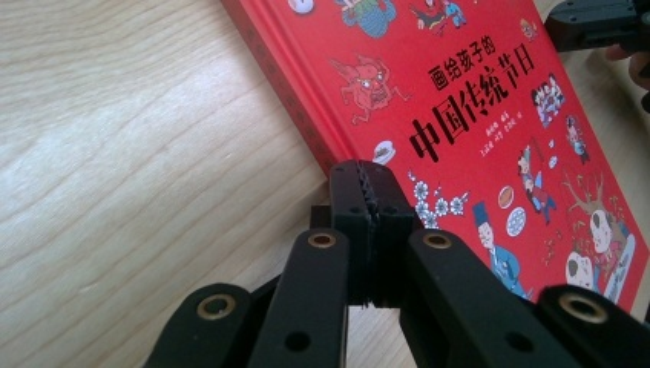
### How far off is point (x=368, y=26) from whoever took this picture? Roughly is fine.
Roughly 4 inches.

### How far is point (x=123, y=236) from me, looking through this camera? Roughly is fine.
3 inches.

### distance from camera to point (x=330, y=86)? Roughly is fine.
4 inches.

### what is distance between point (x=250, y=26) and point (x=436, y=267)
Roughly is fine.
My estimate is 3 inches.

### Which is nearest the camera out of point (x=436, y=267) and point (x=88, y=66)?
Point (x=436, y=267) is closest.

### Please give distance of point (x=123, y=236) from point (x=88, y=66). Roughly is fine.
They're about 2 inches apart.

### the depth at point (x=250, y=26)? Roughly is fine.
About 4 inches.

